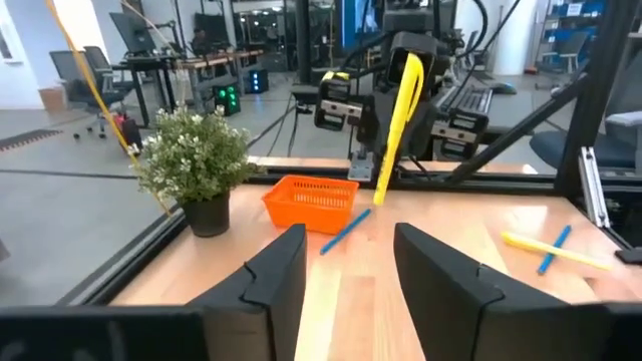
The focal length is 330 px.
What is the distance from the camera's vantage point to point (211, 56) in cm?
459.6

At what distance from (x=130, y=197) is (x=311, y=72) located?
223.2 cm

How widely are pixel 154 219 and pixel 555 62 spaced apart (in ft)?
18.057

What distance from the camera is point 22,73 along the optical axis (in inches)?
165.36

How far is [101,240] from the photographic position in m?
2.115

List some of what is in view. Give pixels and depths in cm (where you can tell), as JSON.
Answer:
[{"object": "blue stick", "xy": [343, 232], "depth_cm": 56.8}, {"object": "orange tray", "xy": [312, 202]}]

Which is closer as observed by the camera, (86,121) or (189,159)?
(189,159)

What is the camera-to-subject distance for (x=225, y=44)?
15.418 feet

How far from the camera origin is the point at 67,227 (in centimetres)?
228.4

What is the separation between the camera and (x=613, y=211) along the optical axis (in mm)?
642

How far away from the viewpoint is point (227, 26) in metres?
4.615

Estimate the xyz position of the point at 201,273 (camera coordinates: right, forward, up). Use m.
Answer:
(-0.183, 0.483, -0.134)

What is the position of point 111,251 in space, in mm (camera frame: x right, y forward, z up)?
(-1322, 2010, -422)

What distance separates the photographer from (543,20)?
4428 millimetres

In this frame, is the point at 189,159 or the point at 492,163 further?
the point at 492,163

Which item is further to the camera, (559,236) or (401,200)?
(401,200)

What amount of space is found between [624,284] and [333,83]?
466 mm

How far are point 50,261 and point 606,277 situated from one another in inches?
100.03
